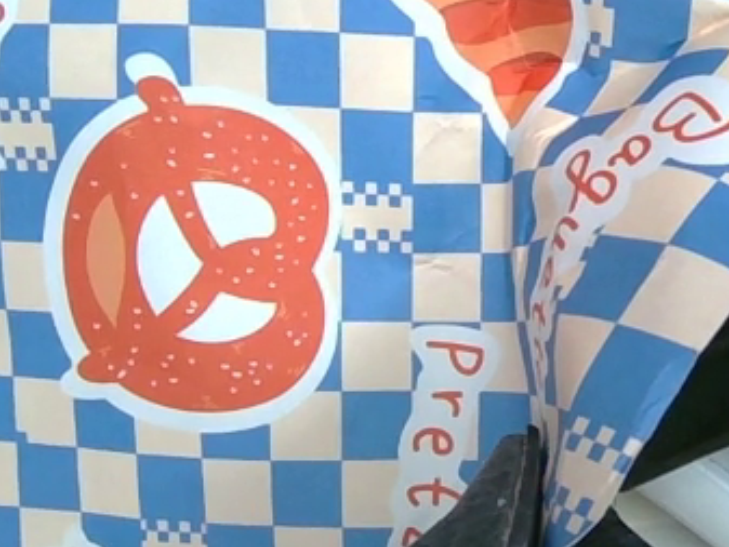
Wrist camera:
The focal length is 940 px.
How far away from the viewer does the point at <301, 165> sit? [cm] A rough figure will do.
Seen from the camera, the point at <301, 165> lies at a depth of 17 cm.
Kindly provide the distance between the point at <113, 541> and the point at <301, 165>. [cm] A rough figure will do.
In the real scene, the point at <113, 541> and the point at <301, 165> are separated by 8 cm, point to point.
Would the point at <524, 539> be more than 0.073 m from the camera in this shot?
yes
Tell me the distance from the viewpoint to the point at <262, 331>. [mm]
From the lens, the point at <262, 331> is about 174 mm away.
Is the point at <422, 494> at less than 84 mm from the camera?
no
